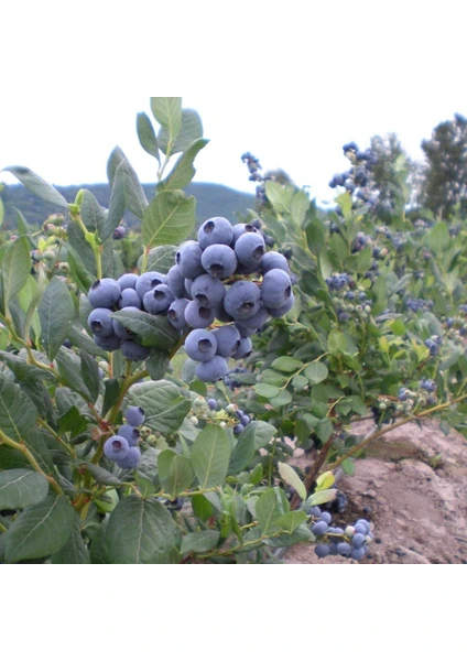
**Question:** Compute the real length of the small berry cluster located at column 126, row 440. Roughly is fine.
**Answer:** 3 centimetres.

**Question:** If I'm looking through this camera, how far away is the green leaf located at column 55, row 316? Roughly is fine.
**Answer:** 46 centimetres.

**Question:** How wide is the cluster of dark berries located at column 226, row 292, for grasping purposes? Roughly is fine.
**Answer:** 5 centimetres.

